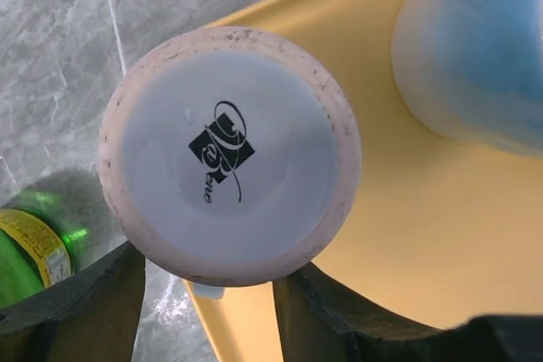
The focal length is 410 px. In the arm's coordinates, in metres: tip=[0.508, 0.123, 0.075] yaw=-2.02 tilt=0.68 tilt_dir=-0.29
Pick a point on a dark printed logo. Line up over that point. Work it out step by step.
Dark printed logo: pixel (221, 148)
Where the gripper would land: (207, 248)
Offset right in the picture ≈ 0.010 m
Offset up in the picture ≈ 0.039 m
Picture right, in the arm's axes = (cos(yaw), sin(yaw)) = (cos(-2.02), sin(-2.02)) = (-0.434, -0.901)
Picture up, in the arm's axes = (-sin(yaw), cos(yaw)) = (0.901, -0.434)
Move = offset right × picture right + offset up × picture up = 0.010 × (-0.434, -0.901) + 0.039 × (0.901, -0.434) = (0.031, -0.026) m
Goal = tip + move = (0.508, 0.123) + (0.031, -0.026) = (0.539, 0.097) m
Distance to move = √(0.031² + (-0.026)²) = 0.040 m
Lined up already (within 0.02 m)? 0.040 ≥ 0.02, so no
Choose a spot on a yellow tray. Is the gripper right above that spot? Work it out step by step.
Yellow tray: pixel (438, 241)
Where the gripper would land: (207, 248)
Offset right in the picture ≈ 0.104 m
Offset up in the picture ≈ -0.012 m
Picture right, in the arm's axes = (cos(yaw), sin(yaw)) = (cos(-2.02), sin(-2.02)) = (-0.434, -0.901)
Picture up, in the arm's axes = (-sin(yaw), cos(yaw)) = (0.901, -0.434)
Move = offset right × picture right + offset up × picture up = 0.104 × (-0.434, -0.901) + (-0.012) × (0.901, -0.434) = (-0.056, -0.088) m
Goal = tip + move = (0.508, 0.123) + (-0.056, -0.088) = (0.452, 0.035) m
Distance to move = √((-0.056)² + (-0.088)²) = 0.104 m
Lined up (within 0.02 m)? 0.104 ≥ 0.02, so no
